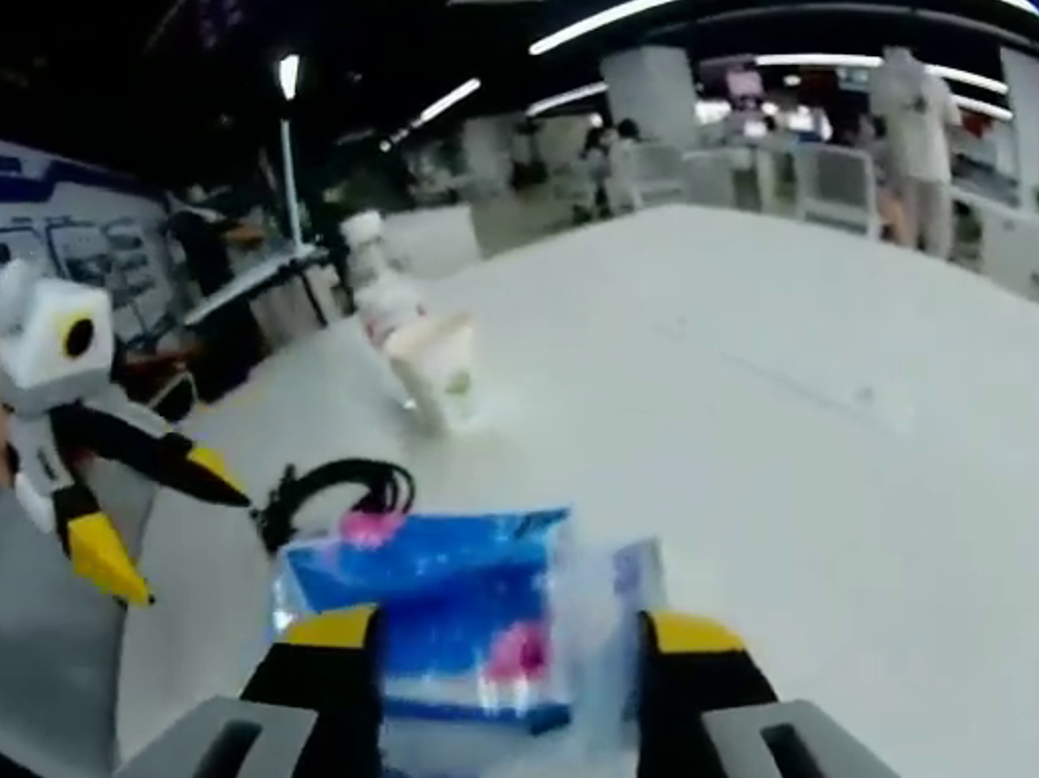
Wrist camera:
Work out how long the cup at (431, 350) is. Give it in centimeters. Digits only. 9.1
Jaw opening for the cup at (431, 350)? Give it in centimeters. Digits only. 5.5
